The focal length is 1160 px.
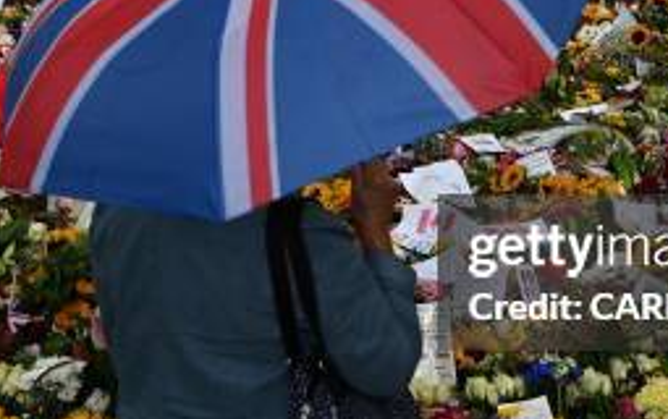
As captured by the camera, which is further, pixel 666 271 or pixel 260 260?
pixel 666 271

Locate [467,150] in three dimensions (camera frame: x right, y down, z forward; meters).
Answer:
(0.57, -0.26, 4.99)

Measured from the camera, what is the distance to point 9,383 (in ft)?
11.8

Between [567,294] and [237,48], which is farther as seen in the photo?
[567,294]

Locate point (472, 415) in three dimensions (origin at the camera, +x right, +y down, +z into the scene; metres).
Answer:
(0.40, 0.59, 3.43)

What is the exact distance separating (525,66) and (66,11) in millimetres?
801

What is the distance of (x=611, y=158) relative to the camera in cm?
472

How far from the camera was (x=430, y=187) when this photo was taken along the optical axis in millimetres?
4621

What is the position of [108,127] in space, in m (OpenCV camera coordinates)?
(-0.34, -0.12, 1.72)

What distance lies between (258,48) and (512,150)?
3322 millimetres

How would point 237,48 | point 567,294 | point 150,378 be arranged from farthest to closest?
point 567,294 > point 150,378 > point 237,48

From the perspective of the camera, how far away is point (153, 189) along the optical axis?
164 centimetres

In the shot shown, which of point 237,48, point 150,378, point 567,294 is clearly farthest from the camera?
point 567,294

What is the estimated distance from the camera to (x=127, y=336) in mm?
2021

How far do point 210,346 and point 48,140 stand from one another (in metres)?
0.43

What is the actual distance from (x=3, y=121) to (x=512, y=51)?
0.88m

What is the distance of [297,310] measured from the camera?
1.91 metres

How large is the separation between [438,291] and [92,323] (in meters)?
1.16

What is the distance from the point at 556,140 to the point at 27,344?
2.35 meters

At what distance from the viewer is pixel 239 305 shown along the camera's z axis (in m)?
1.89

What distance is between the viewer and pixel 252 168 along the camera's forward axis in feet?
5.30

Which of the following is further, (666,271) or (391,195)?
(666,271)

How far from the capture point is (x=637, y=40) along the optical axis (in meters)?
5.80
